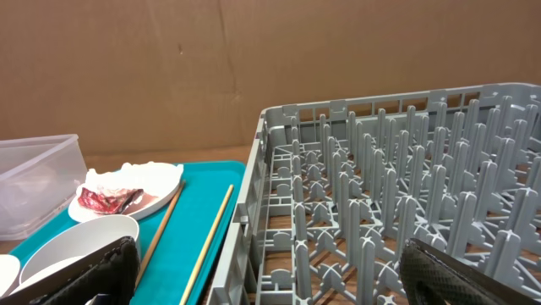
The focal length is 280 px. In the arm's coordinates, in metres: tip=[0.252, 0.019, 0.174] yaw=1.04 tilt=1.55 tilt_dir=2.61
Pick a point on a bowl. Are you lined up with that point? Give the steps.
Bowl: pixel (95, 233)
Spot straight below the gripper: below the picture
Error right in the picture ≈ -0.253 m
Error up in the picture ≈ 0.208 m
Picture right, in the arm's axes = (cos(yaw), sin(yaw)) = (cos(1.04), sin(1.04)) = (0.506, 0.862)
Picture up, in the arm's axes = (-sin(yaw), cos(yaw)) = (-0.862, 0.506)
Move = error right * picture right + error up * picture up = -0.253 * (0.506, 0.862) + 0.208 * (-0.862, 0.506) = (-0.307, -0.113) m
New position = tip + move = (0.252, 0.019) + (-0.307, -0.113) = (-0.055, -0.094) m
Distance to move = sqrt((-0.307)^2 + (-0.113)^2) = 0.327 m
Lined up (within 0.02 m)? 0.327 >= 0.02, so no
